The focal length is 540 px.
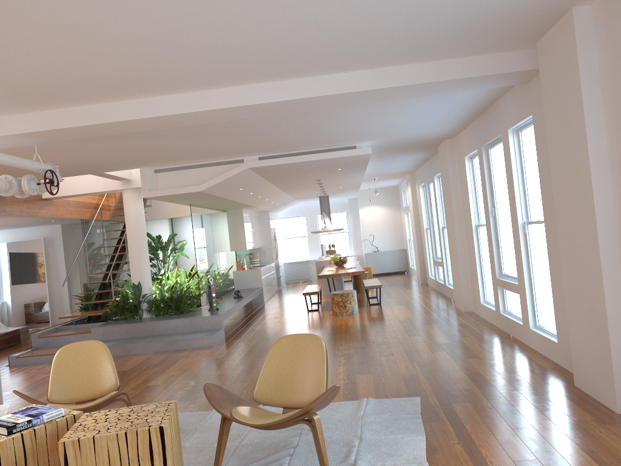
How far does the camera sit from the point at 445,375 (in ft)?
16.5

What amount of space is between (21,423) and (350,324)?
5.85 meters

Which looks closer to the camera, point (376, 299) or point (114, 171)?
point (114, 171)

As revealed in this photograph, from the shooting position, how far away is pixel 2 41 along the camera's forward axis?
324 centimetres

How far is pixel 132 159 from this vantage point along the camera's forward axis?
23.4ft

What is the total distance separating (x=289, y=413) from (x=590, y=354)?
2.35 metres

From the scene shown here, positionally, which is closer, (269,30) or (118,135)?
(269,30)

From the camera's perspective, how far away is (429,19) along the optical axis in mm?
3618

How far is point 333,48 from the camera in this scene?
3983 mm

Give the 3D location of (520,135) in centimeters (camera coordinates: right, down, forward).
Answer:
(221, -103, 567)

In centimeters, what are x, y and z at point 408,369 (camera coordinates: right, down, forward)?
(98, 137, 538)

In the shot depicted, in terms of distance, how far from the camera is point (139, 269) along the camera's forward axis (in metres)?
9.12

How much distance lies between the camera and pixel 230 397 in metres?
3.62

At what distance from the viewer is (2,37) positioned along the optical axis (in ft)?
10.5

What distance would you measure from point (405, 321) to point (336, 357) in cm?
221

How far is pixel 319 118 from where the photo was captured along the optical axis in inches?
231

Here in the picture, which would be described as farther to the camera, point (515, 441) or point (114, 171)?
point (114, 171)

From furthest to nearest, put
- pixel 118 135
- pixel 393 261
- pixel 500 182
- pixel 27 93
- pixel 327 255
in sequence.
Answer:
pixel 393 261 > pixel 327 255 > pixel 500 182 > pixel 118 135 > pixel 27 93

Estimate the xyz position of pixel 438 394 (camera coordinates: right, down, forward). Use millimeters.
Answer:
(1072, 1352, 4518)

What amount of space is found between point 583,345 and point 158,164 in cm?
591

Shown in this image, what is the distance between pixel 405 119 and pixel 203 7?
3801 millimetres

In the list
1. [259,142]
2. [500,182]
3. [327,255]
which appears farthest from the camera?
[327,255]

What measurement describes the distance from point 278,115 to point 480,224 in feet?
11.7
